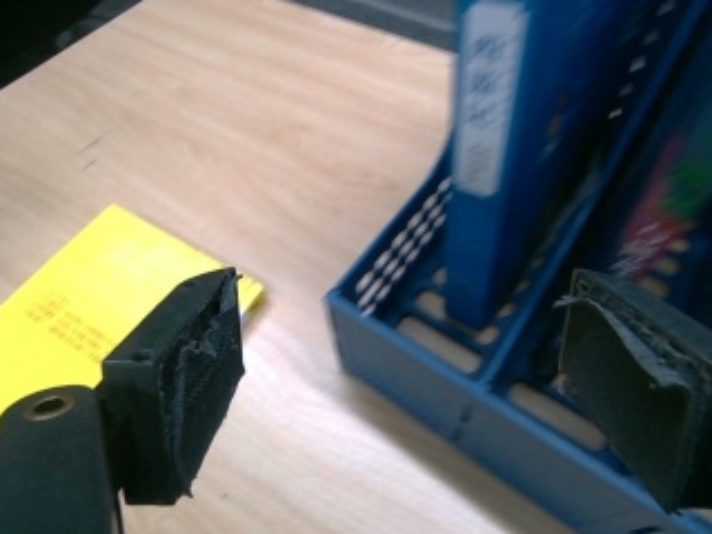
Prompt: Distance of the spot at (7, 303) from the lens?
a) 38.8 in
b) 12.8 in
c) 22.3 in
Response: b

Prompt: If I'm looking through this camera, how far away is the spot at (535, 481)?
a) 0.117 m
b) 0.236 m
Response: b

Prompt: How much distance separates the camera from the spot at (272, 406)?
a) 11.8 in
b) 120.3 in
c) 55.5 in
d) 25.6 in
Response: a

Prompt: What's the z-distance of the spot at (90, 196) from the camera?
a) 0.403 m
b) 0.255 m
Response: a

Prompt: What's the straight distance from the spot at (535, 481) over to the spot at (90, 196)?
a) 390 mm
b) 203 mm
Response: a

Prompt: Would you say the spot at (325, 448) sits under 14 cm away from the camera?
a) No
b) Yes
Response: a

